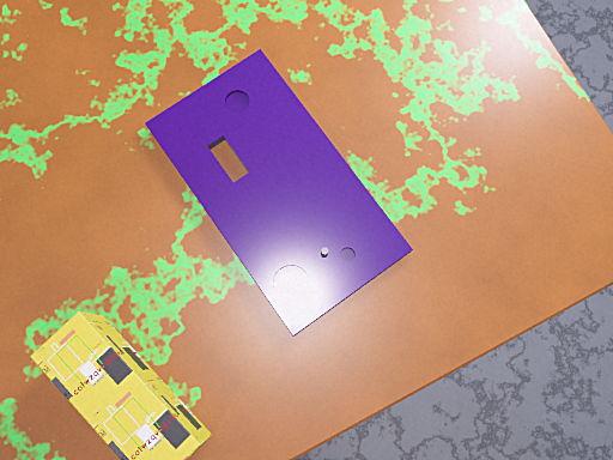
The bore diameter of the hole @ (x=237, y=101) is 0.7 in.
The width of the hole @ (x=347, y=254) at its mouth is 0.4 in.
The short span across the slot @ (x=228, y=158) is 0.6 in.
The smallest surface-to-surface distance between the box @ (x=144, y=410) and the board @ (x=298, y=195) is 3.4 in.
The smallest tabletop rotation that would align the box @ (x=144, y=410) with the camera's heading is 46 degrees.
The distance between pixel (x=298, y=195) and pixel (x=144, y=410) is 7.0 in.
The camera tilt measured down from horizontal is 78 degrees.
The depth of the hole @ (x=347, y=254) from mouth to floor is 0.2 in.
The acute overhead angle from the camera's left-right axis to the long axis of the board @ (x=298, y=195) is 55 degrees.
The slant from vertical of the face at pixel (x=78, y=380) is 90 degrees.
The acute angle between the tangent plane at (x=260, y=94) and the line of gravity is 90 degrees.
